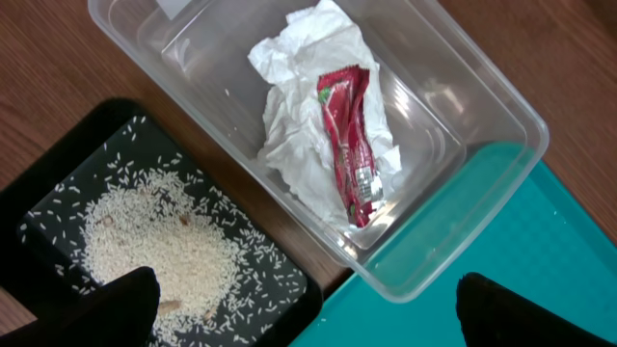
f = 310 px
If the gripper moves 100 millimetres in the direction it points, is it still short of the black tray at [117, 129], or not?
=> Yep
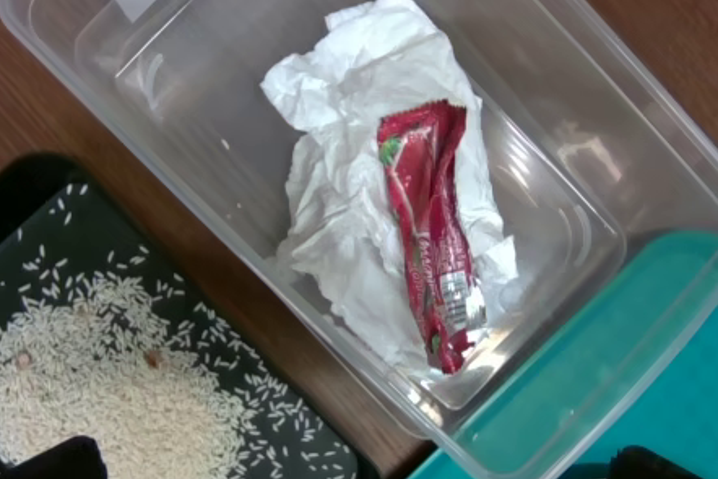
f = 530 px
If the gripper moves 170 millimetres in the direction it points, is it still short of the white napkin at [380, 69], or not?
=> Yep
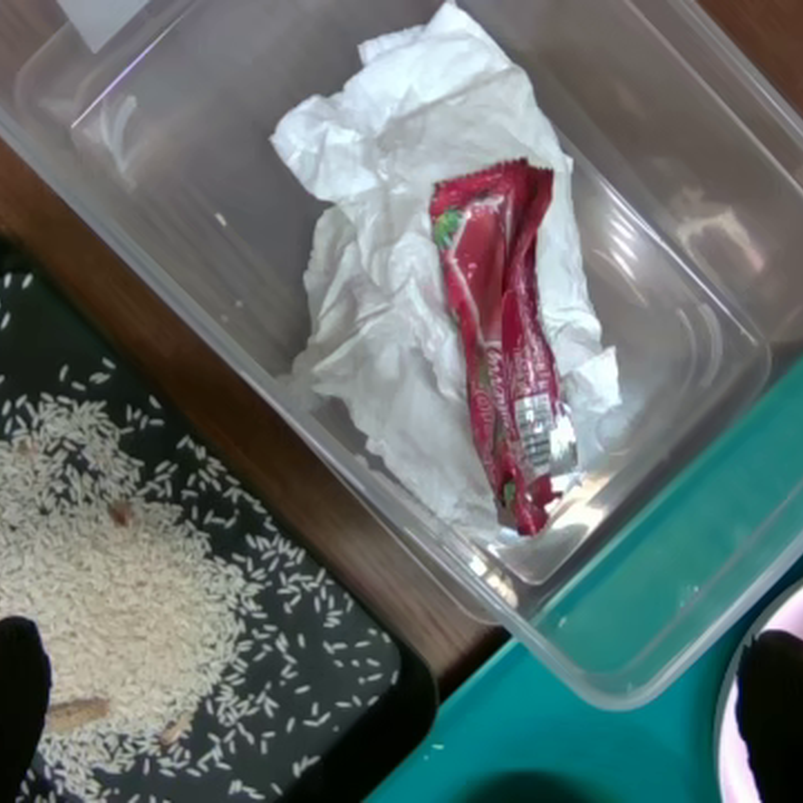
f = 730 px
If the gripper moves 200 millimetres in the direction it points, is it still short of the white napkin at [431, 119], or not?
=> Yep
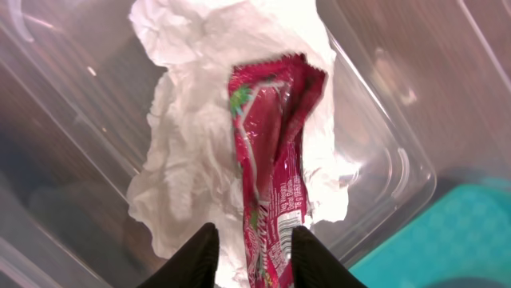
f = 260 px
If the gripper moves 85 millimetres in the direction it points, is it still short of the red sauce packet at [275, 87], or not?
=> Nope
